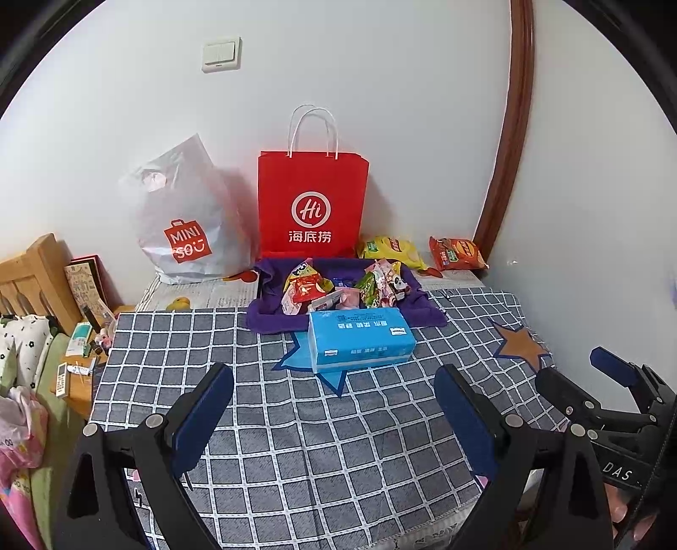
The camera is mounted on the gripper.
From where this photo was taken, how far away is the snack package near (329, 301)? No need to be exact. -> 18 in.
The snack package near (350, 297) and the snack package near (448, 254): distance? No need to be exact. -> About 15 in.
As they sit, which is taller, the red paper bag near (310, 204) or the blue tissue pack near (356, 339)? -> It's the red paper bag.
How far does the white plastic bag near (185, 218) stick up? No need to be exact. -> I'd say 11 in.
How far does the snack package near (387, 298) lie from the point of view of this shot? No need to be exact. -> It's about 19 in away.
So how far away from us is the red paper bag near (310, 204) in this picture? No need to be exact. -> That's 21 in.
